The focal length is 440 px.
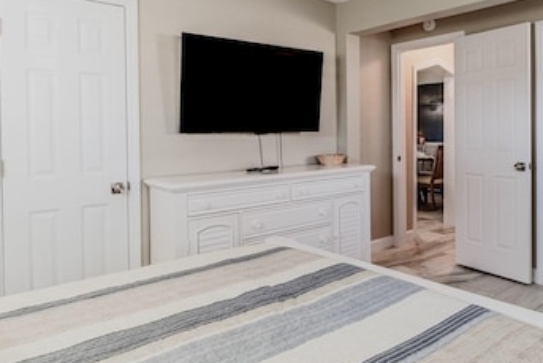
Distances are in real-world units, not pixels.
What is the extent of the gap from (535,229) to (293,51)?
93.8 inches

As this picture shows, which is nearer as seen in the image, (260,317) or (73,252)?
(260,317)

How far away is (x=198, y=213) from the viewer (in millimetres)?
2812

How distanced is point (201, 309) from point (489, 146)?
2.87m

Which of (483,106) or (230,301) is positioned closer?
(230,301)

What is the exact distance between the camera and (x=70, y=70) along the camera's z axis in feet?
9.24

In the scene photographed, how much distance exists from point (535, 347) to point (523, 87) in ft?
8.71

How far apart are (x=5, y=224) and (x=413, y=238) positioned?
363 centimetres

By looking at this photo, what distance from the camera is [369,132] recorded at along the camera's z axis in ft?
14.0

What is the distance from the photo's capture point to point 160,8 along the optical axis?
306cm

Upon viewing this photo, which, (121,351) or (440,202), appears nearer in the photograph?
(121,351)

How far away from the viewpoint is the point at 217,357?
1152mm

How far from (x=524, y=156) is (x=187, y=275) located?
106 inches

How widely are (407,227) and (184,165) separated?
101 inches

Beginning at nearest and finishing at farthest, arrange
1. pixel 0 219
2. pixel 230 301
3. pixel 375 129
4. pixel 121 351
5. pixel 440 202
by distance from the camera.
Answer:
pixel 121 351
pixel 230 301
pixel 0 219
pixel 375 129
pixel 440 202

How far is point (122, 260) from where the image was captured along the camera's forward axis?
10.1ft

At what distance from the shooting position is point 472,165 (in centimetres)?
355

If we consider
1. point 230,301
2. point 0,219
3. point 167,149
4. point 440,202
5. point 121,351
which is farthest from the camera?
point 440,202

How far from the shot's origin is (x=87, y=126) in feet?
9.52

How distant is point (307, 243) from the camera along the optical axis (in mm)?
3233

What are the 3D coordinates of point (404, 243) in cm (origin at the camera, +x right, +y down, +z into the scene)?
(141, 64, 453)

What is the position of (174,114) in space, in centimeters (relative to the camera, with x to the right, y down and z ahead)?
(-64, -47, 320)

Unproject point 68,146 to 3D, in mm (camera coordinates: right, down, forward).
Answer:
(-1157, -223, 2857)
